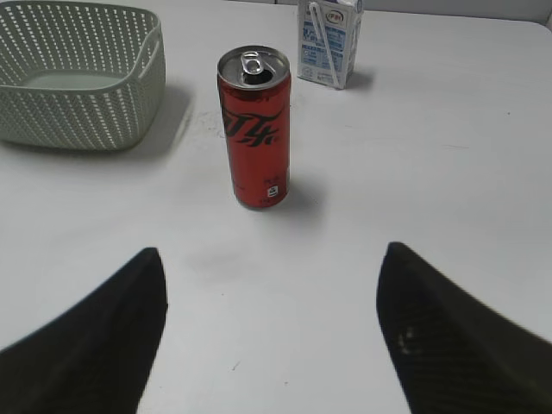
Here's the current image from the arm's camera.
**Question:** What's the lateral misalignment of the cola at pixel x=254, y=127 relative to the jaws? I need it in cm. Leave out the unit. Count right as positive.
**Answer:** -1.1

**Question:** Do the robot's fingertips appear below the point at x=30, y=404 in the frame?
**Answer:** No.

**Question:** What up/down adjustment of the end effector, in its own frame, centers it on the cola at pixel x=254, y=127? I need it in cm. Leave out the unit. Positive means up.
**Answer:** -2.1

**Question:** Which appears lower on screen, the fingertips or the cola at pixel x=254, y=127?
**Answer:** The fingertips.

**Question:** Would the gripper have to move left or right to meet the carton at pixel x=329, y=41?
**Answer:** right

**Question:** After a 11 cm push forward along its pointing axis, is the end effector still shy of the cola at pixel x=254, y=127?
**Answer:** Yes.

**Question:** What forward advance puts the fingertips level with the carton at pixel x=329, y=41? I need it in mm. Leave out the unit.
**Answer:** 426

